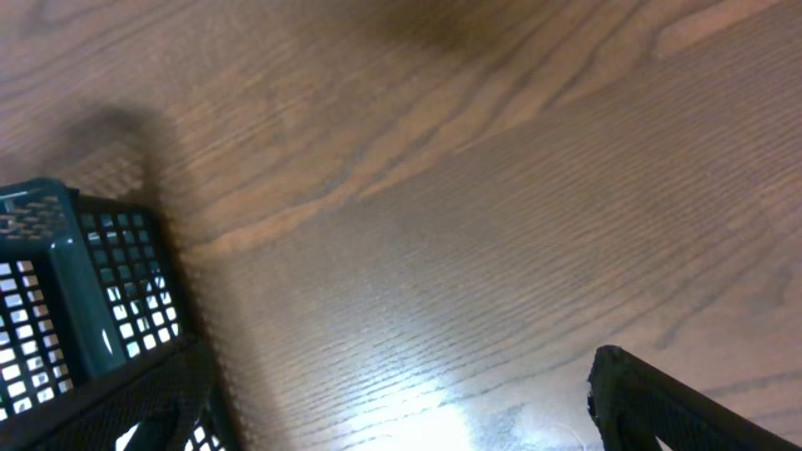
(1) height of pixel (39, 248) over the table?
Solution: 1.7 cm
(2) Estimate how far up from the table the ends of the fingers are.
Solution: 19.8 cm
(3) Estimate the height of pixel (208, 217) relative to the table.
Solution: 0.0 cm
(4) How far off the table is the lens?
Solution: 29.0 cm
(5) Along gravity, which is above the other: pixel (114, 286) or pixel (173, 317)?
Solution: pixel (114, 286)
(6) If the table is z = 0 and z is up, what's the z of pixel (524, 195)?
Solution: 0.0 cm
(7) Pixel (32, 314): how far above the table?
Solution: 3.0 cm
